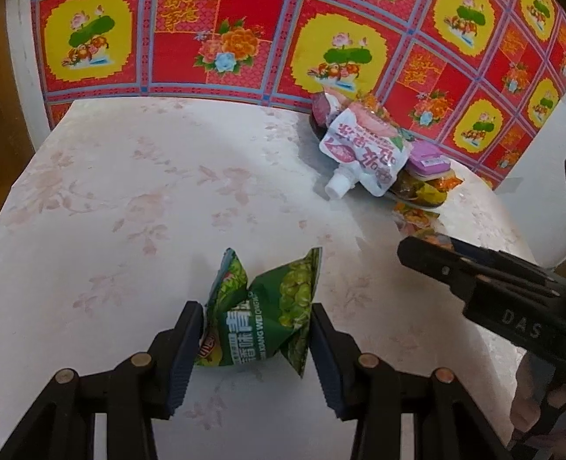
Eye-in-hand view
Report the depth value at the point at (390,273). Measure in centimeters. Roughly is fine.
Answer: 19 centimeters
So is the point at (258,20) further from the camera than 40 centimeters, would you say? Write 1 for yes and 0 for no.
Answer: 0
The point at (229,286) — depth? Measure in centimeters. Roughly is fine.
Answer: 11 centimeters
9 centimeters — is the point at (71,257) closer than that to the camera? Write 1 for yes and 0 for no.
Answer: 0
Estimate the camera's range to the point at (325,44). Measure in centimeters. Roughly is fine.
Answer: 25 centimeters
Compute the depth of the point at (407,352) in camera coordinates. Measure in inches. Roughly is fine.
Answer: 6 inches
